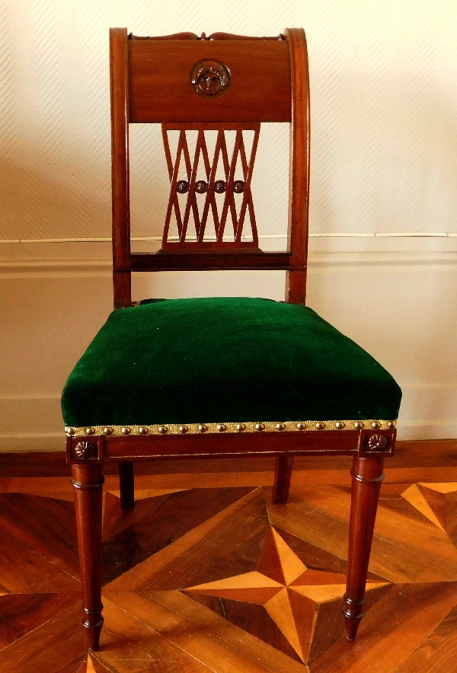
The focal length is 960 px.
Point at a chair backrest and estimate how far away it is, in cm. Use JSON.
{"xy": [201, 108], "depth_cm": 165.9}
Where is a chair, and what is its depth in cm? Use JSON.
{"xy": [218, 339], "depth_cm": 142.0}
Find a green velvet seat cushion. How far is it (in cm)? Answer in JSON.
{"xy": [224, 368], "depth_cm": 134.9}
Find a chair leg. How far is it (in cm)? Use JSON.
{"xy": [361, 537], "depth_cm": 146.0}
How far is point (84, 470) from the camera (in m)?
1.381
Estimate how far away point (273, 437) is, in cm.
138.9
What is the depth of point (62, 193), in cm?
199.7
